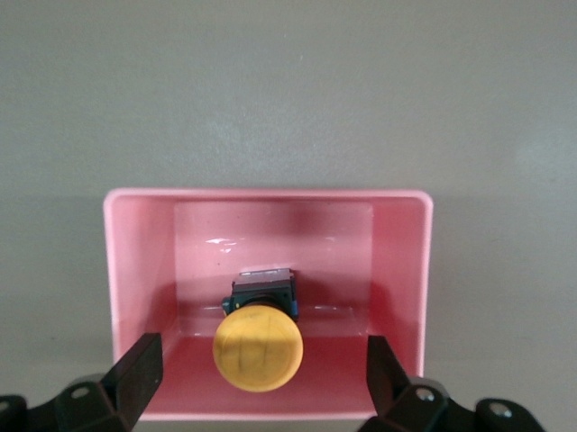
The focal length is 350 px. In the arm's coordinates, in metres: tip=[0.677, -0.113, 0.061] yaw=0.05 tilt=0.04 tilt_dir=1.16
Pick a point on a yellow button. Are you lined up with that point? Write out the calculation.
Yellow button: pixel (259, 346)
Going straight down, the gripper lands at: (267, 344)
Gap right in the picture ≈ -0.004 m
Gap up in the picture ≈ 0.007 m
Picture right, in the arm's axes = (cos(yaw), sin(yaw)) = (cos(0.05), sin(0.05)) = (0.999, 0.050)
Picture up, in the arm's axes = (-sin(yaw), cos(yaw)) = (-0.050, 0.999)
Move = gap right × picture right + gap up × picture up = -0.004 × (0.999, 0.050) + 0.007 × (-0.050, 0.999) = (-0.004, 0.007) m
Goal = tip + move = (0.677, -0.113) + (-0.004, 0.007) = (0.673, -0.106) m
Distance to move = √((-0.004)² + 0.007²) = 0.008 m
Lined up (within 0.02 m)? 0.008 < 0.02, so yes
